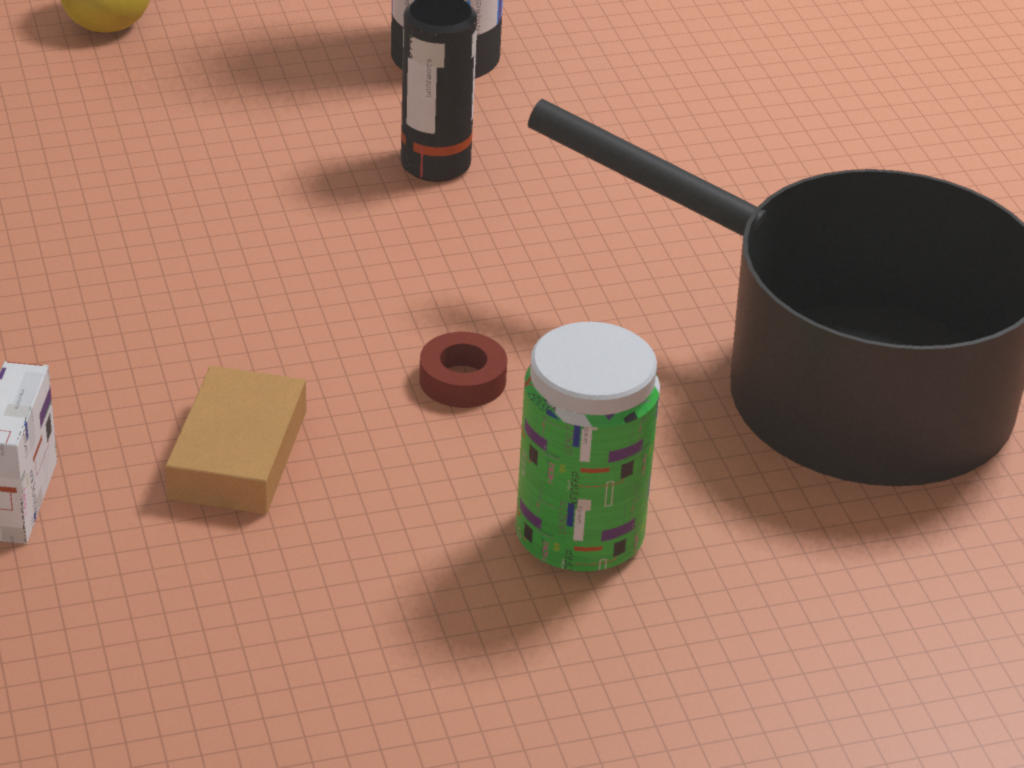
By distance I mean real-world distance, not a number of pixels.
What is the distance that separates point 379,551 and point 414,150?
41.2cm

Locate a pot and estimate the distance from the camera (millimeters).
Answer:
(867, 287), 1788 millimeters

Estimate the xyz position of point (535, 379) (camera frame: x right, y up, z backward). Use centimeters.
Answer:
(1.4, 0.3, -150.6)

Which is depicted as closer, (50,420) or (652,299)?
(50,420)

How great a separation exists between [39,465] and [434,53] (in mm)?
446

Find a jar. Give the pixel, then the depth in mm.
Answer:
(587, 446), 1504 mm

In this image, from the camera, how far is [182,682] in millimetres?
1485

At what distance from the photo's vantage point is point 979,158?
1.960 m

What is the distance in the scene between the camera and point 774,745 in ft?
4.811

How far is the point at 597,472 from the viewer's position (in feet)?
4.975

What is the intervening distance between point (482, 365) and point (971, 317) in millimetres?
342

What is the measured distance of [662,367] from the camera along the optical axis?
1.738 m

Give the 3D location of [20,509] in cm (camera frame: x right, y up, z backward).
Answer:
(-30.0, -7.7, -155.3)

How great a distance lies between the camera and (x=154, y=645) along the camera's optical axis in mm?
1507

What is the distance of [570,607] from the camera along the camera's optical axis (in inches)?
60.97

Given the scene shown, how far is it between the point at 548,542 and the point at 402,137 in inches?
17.69

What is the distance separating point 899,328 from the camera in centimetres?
177.8

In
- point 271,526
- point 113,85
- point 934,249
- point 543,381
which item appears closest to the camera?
point 543,381

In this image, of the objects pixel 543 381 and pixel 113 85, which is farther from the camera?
pixel 113 85
